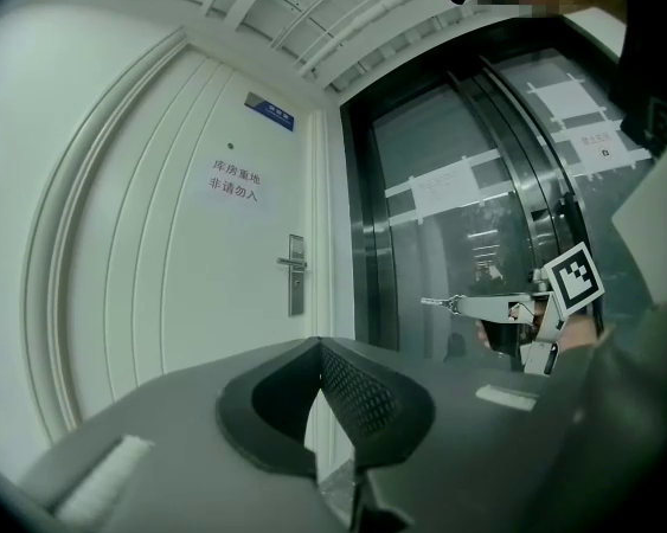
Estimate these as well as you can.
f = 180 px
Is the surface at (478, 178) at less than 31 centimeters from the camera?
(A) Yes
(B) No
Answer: B
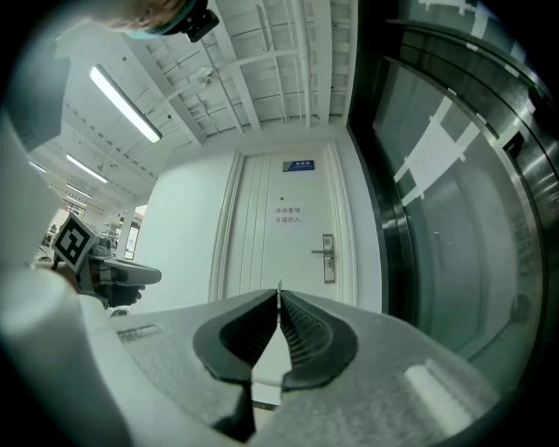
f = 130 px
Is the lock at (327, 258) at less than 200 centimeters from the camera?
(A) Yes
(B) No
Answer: A
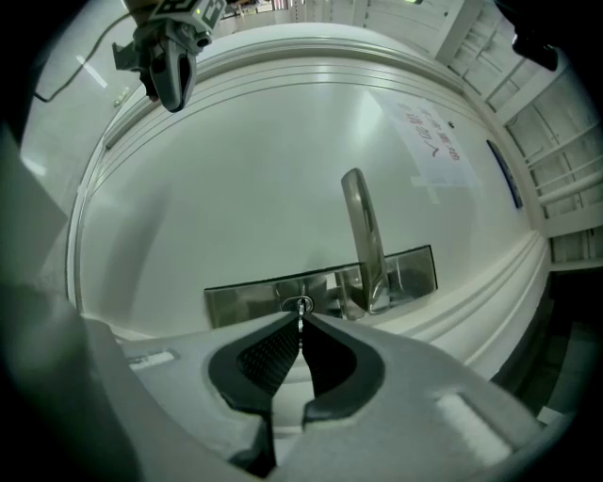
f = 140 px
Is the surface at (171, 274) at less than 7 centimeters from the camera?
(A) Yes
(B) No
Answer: B
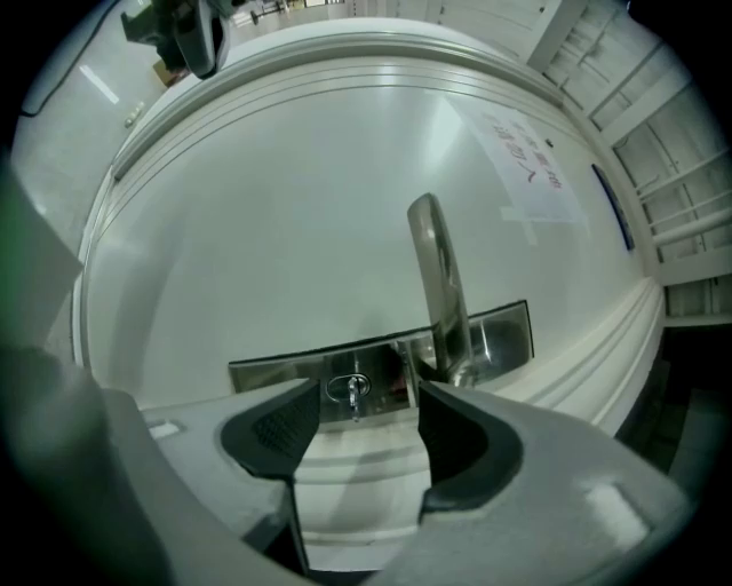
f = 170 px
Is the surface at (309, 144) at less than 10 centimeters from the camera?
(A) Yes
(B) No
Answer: B
